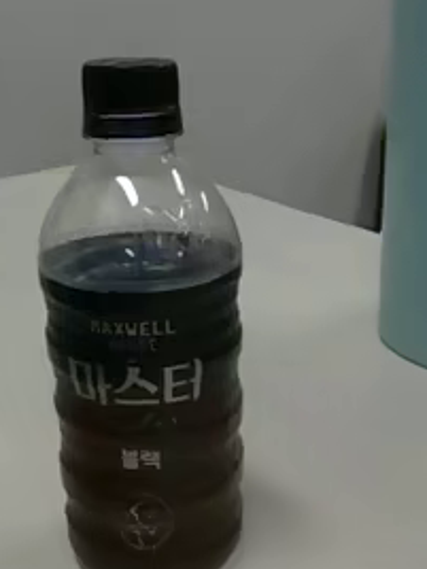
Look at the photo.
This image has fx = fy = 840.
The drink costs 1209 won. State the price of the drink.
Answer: The drink costs 1209 won.
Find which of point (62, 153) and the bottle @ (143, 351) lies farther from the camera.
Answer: point (62, 153)
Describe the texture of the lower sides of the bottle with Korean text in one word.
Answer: Ridged
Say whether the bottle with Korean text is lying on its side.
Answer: No, the bottle is standing upright.
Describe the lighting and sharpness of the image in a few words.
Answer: Dim and slightly blurry
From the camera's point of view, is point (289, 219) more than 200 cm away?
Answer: No.
